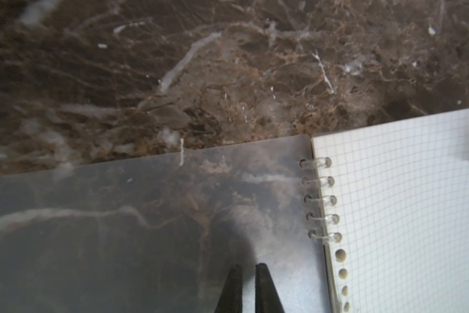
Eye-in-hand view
Q: how much to move the arm left or right and up or down so it lines up with the small white notebook at (422, 174)
(A) left by 121 millimeters, up by 25 millimeters
(B) right by 121 millimeters, up by 25 millimeters
(C) right by 121 millimeters, down by 25 millimeters
(D) left by 121 millimeters, down by 25 millimeters
A: B
Q: Suppose you drive the end effector forward by 30 millimeters. Would you still come up short of the small white notebook at (422, 174)?
(A) Yes
(B) No
A: A
